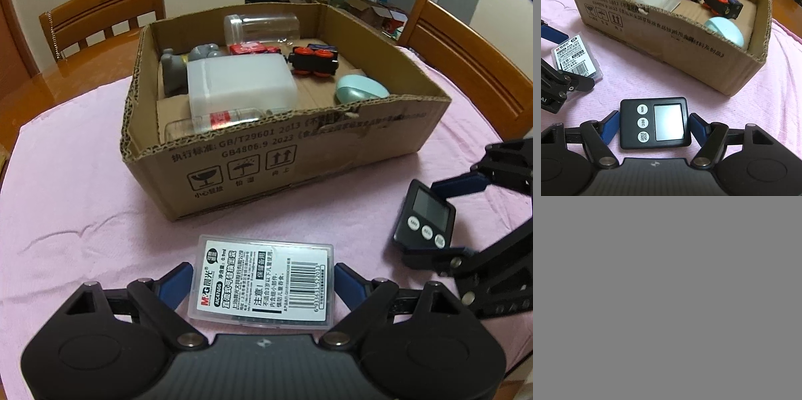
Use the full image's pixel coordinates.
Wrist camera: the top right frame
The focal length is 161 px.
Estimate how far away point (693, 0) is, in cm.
24.4
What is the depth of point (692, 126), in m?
0.134
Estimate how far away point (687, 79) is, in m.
0.190
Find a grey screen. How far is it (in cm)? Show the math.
Pixel: (657, 122)
Edges: (668, 104), (670, 140)
Size in the image = √((670 − 668)² + (140 − 104)²) = 36 px
Real size ≈ 3.3 cm
Distance from the camera = focal length × real size / size in the image = 161 × 3.3 / 36 = 14.8 cm
